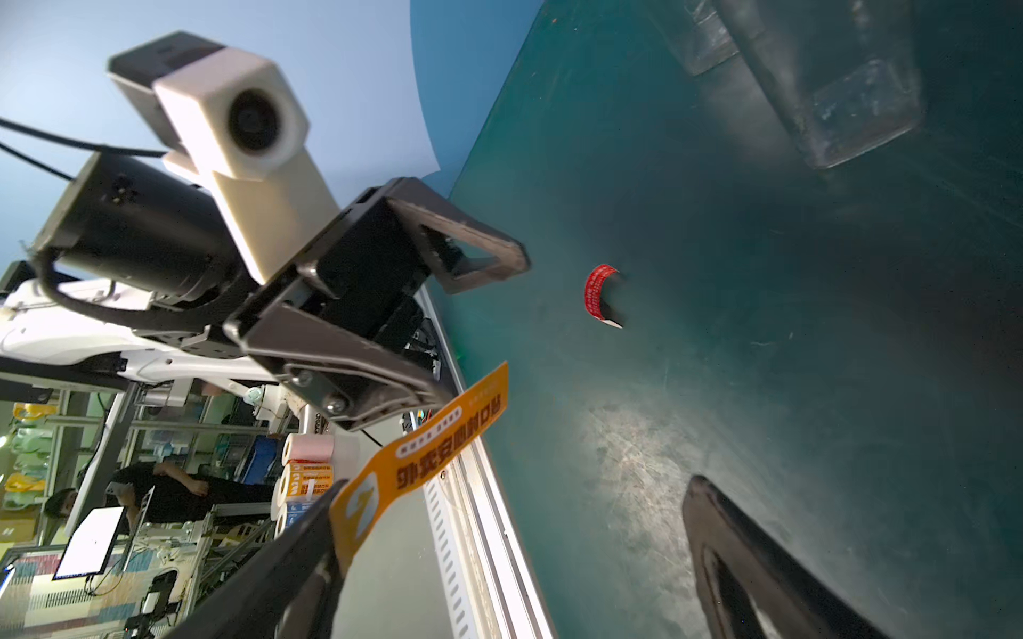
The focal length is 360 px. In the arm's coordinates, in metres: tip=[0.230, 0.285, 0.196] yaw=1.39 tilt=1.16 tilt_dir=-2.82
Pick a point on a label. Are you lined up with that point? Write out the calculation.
Label: pixel (371, 498)
Going straight down, the gripper lands at: (758, 500)
Gap right in the picture: about -0.022 m
Gap up in the picture: about 0.000 m
Picture right, in the arm's axes = (cos(yaw), sin(yaw)) = (cos(1.39), sin(1.39)) = (0.180, 0.984)
Picture up, in the arm's axes = (-sin(yaw), cos(yaw)) = (-0.984, 0.180)
Move = gap right * picture right + gap up * picture up = -0.022 * (0.180, 0.984) + 0.000 * (-0.984, 0.180) = (-0.004, -0.022) m
Goal = tip + move = (0.230, 0.285) + (-0.004, -0.022) = (0.226, 0.263) m
Length of the move = sqrt((-0.004)^2 + (-0.022)^2) = 0.022 m
Lined up (within 0.02 m)? 0.022 >= 0.02, so no
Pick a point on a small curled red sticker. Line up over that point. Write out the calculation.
Small curled red sticker: pixel (598, 309)
Going straight down, the gripper lands at: (758, 500)
Gap right in the picture: about -0.091 m
Gap up in the picture: about 0.144 m
Picture right, in the arm's axes = (cos(yaw), sin(yaw)) = (cos(1.39), sin(1.39)) = (0.180, 0.984)
Picture up, in the arm's axes = (-sin(yaw), cos(yaw)) = (-0.984, 0.180)
Move = gap right * picture right + gap up * picture up = -0.091 * (0.180, 0.984) + 0.144 * (-0.984, 0.180) = (-0.158, -0.064) m
Goal = tip + move = (0.230, 0.285) + (-0.158, -0.064) = (0.072, 0.221) m
Length of the move = sqrt((-0.158)^2 + (-0.064)^2) = 0.170 m
Lined up already (within 0.02 m)? 0.170 >= 0.02, so no
